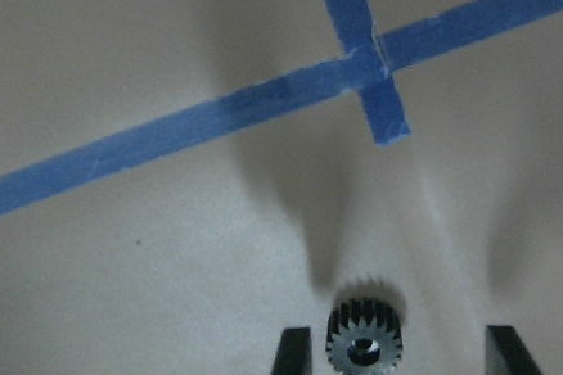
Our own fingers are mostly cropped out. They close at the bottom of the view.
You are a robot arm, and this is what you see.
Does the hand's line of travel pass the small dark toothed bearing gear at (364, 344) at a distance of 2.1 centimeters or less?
yes
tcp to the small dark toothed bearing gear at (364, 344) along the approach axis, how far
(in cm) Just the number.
0.9
